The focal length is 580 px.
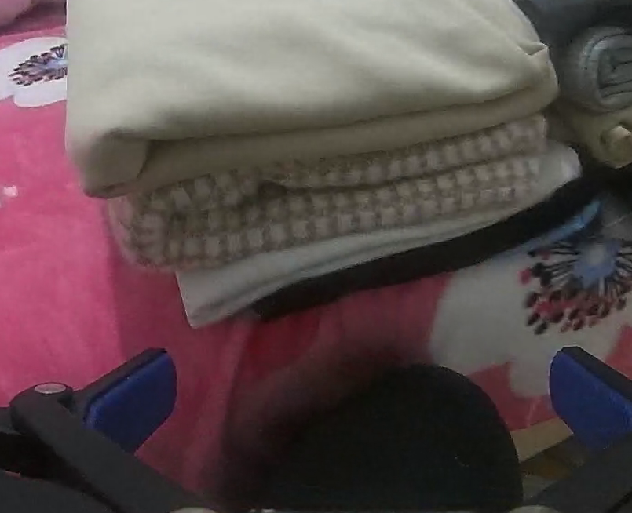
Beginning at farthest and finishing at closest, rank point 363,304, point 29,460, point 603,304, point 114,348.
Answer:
point 603,304 > point 363,304 > point 114,348 > point 29,460

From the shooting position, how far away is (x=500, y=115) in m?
0.307

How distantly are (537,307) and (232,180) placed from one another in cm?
24.5

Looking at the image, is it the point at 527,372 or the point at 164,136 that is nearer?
the point at 164,136

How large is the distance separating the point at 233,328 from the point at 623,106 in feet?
0.906

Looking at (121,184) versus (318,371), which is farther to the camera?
(318,371)

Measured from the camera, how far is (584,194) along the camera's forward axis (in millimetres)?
371

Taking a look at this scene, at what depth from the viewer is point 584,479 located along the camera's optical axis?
6.3 cm

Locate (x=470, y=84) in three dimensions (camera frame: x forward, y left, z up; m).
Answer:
(0.291, -0.081, 0.090)

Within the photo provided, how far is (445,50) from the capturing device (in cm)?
29.7

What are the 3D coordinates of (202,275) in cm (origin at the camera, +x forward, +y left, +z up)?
(30.6, 6.0, -1.0)

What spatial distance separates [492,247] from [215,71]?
20.6cm

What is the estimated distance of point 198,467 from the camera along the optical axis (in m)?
0.323

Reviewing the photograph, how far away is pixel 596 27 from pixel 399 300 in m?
0.208

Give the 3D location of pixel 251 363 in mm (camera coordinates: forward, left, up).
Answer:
(323, 36, -60)

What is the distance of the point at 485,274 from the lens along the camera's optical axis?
0.372 meters

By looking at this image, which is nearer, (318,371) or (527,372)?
(318,371)

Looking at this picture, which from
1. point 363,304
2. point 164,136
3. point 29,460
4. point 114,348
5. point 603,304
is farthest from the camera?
point 603,304

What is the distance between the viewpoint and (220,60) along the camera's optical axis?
0.259 meters

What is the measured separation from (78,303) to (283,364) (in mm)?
123

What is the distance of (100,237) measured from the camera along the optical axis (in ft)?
1.152

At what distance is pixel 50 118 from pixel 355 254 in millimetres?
360

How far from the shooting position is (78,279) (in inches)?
12.74
